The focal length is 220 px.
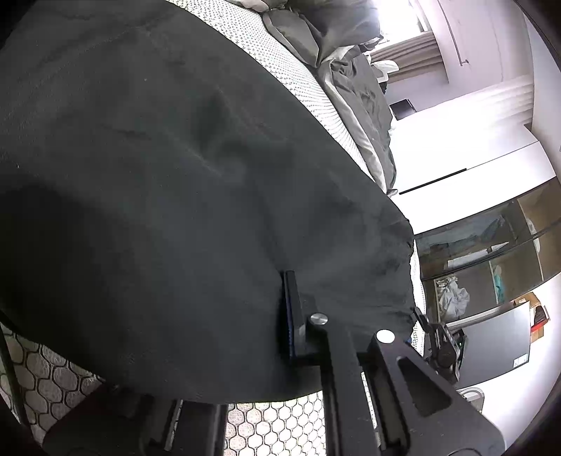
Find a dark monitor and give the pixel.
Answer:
(490, 344)

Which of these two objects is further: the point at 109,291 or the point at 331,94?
the point at 331,94

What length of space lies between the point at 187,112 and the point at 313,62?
1.729 feet

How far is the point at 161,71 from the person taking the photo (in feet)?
0.37

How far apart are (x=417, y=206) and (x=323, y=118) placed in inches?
86.62

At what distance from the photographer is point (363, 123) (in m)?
0.57

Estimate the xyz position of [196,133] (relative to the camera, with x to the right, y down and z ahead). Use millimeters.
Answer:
(-51, -61, 126)

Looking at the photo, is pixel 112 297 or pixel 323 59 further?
pixel 323 59

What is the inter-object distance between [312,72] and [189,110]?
1.746 ft

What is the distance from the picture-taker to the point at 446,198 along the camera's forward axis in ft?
6.00

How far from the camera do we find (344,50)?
1.538 feet

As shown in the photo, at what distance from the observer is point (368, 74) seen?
70.6 cm

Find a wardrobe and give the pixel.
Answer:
(490, 252)

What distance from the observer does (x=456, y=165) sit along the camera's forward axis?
67.45 inches

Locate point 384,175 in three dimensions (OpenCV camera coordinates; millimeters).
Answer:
(345, -160, 609)

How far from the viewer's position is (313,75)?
494 mm

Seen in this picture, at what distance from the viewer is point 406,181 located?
2.09 meters

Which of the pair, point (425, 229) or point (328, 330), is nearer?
point (328, 330)

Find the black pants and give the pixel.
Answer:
[175, 210]
